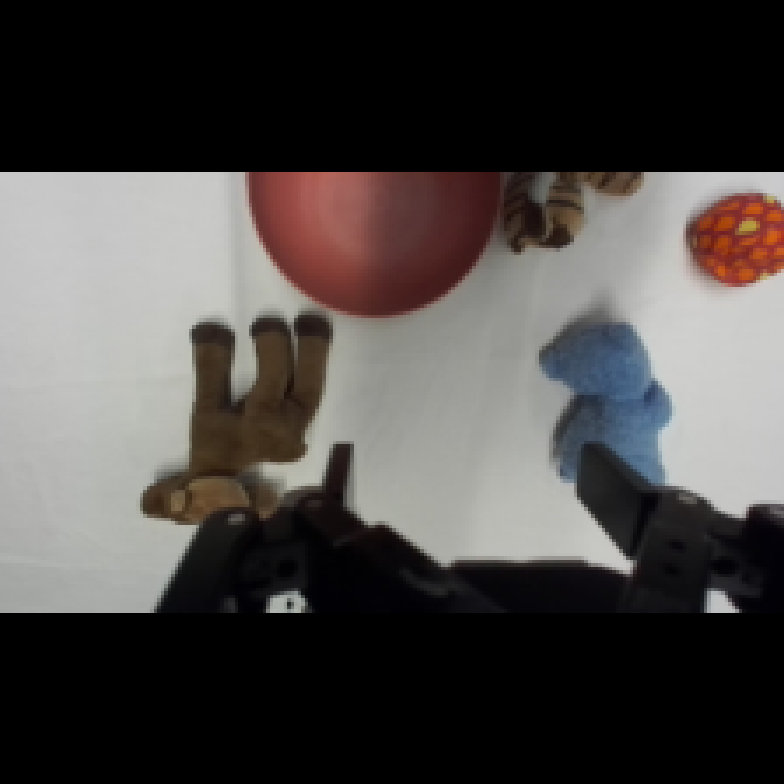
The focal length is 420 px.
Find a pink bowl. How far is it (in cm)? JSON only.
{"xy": [358, 243], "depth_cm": 35.8}
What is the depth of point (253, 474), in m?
0.439
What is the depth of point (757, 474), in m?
0.421
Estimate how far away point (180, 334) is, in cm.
39.2
